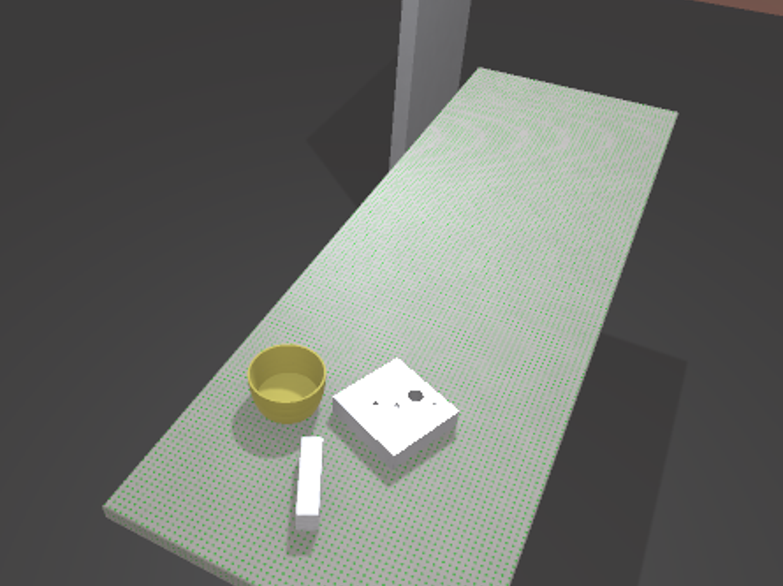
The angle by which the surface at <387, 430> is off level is 0 degrees.
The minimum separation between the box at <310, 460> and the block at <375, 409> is 5.8 cm.
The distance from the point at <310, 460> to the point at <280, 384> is 16.9 cm.
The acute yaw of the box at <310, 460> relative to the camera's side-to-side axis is 88 degrees.
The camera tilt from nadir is 48 degrees.
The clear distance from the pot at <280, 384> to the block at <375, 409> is 1.5 cm.
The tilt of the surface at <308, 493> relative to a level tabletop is 0 degrees.
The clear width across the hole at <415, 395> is 2.4 cm.
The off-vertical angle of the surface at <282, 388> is 90 degrees.
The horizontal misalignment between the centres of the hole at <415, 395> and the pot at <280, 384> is 18.9 cm.
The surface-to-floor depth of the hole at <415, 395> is 2.4 cm.
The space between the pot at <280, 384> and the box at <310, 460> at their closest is 4.5 cm.
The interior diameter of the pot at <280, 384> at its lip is 10.8 cm.
